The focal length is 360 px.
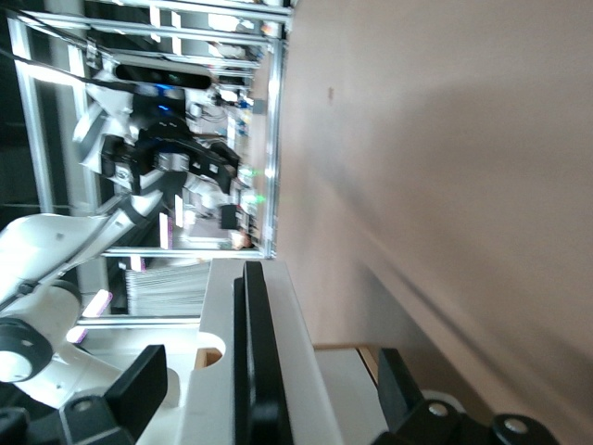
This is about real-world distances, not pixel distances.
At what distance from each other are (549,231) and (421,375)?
18.5 centimetres

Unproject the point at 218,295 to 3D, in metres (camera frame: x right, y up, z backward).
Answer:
(-0.067, -0.059, -0.297)

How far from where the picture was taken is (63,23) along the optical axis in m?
1.677

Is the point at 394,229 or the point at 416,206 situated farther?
the point at 394,229

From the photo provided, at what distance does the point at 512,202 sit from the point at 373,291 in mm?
240

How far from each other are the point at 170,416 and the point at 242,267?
600 millimetres

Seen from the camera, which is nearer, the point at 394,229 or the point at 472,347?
the point at 472,347

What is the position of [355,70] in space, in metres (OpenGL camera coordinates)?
(0.081, 0.220, -0.514)

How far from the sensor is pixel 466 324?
0.259 meters

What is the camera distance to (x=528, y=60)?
20.7cm

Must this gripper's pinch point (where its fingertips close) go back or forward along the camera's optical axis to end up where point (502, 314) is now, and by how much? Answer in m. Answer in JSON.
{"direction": "forward", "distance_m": 0.060}

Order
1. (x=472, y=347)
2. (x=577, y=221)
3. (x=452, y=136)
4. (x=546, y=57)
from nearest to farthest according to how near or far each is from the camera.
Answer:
1. (x=577, y=221)
2. (x=546, y=57)
3. (x=472, y=347)
4. (x=452, y=136)

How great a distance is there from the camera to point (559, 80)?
0.613 ft

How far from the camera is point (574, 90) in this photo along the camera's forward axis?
178 millimetres

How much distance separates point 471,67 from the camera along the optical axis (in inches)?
10.19

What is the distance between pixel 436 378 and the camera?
294mm

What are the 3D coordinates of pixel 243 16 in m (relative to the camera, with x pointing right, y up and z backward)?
(-0.190, 0.711, -1.218)

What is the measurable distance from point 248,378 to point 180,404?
2.515ft

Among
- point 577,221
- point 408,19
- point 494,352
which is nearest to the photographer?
point 577,221

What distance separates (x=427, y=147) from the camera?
317 mm

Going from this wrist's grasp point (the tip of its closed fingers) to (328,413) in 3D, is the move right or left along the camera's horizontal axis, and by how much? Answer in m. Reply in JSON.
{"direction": "right", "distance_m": 0.025}

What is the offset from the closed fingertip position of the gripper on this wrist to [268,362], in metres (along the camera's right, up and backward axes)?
(-0.005, -0.013, -0.025)

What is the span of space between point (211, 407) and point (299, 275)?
28.87 inches

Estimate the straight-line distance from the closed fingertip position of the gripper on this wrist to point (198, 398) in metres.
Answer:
0.059

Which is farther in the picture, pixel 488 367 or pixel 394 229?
pixel 394 229

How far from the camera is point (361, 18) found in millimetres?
491

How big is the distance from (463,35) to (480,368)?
24.2cm
